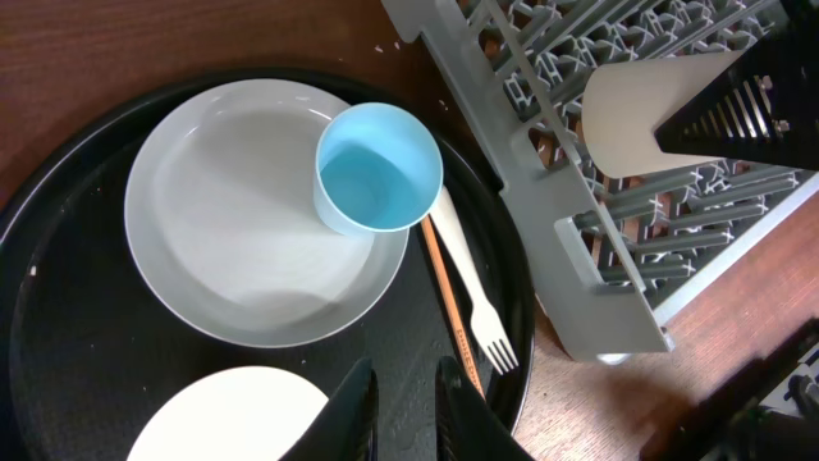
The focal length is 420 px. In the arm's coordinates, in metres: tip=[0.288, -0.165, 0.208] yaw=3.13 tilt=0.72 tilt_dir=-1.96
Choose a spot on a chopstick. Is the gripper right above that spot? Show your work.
Chopstick: pixel (449, 301)
Spot straight below the gripper: (318, 336)
Gap right in the picture ≈ 0.103 m
Gap up in the picture ≈ 0.025 m
Picture right, in the arm's axes = (cos(yaw), sin(yaw)) = (cos(3.13), sin(3.13)) = (-1.000, 0.012)
Picture up, in the arm's axes = (-sin(yaw), cos(yaw)) = (-0.012, -1.000)
Move = gap right × picture right + gap up × picture up = 0.103 × (-1.000, 0.012) + 0.025 × (-0.012, -1.000) = (-0.103, -0.024) m
Target = tip + move = (0.288, -0.165) + (-0.103, -0.024) = (0.185, -0.189) m
Length of the move = √((-0.103)² + (-0.024)²) = 0.106 m
Lined up (within 0.02 m)? 0.106 ≥ 0.02, so no
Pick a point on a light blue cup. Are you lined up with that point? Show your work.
Light blue cup: pixel (376, 167)
Spot straight below the gripper: (318, 336)
Gap right in the picture ≈ 0.037 m
Gap up in the picture ≈ 0.123 m
Picture right, in the arm's axes = (cos(yaw), sin(yaw)) = (cos(3.13), sin(3.13)) = (-1.000, 0.012)
Picture up, in the arm's axes = (-sin(yaw), cos(yaw)) = (-0.012, -1.000)
Move = gap right × picture right + gap up × picture up = 0.037 × (-1.000, 0.012) + 0.123 × (-0.012, -1.000) = (-0.038, -0.123) m
Target = tip + move = (0.288, -0.165) + (-0.038, -0.123) = (0.250, -0.288) m
Length of the move = √((-0.038)² + (-0.123)²) = 0.129 m
Lined up (within 0.02 m)? 0.129 ≥ 0.02, so no
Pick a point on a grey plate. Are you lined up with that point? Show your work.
Grey plate: pixel (230, 218)
Spot straight below the gripper: (318, 336)
Gap right in the picture ≈ -0.063 m
Gap up in the picture ≈ 0.080 m
Picture right, in the arm's axes = (cos(yaw), sin(yaw)) = (cos(3.13), sin(3.13)) = (-1.000, 0.012)
Picture up, in the arm's axes = (-sin(yaw), cos(yaw)) = (-0.012, -1.000)
Move = gap right × picture right + gap up × picture up = -0.063 × (-1.000, 0.012) + 0.080 × (-0.012, -1.000) = (0.062, -0.081) m
Target = tip + move = (0.288, -0.165) + (0.062, -0.081) = (0.350, -0.246) m
Length of the move = √(0.062² + (-0.081)²) = 0.102 m
Lined up (within 0.02 m)? 0.102 ≥ 0.02, so no
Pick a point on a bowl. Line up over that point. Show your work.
Bowl: pixel (230, 423)
Spot straight below the gripper: (318, 336)
Gap right in the picture ≈ -0.051 m
Gap up in the picture ≈ -0.052 m
Picture right, in the arm's axes = (cos(yaw), sin(yaw)) = (cos(3.13), sin(3.13)) = (-1.000, 0.012)
Picture up, in the arm's axes = (-sin(yaw), cos(yaw)) = (-0.012, -1.000)
Move = gap right × picture right + gap up × picture up = -0.051 × (-1.000, 0.012) + (-0.052) × (-0.012, -1.000) = (0.052, 0.051) m
Target = tip + move = (0.288, -0.165) + (0.052, 0.051) = (0.340, -0.114) m
Length of the move = √(0.052² + 0.051²) = 0.073 m
Lined up already (within 0.02 m)? 0.073 ≥ 0.02, so no
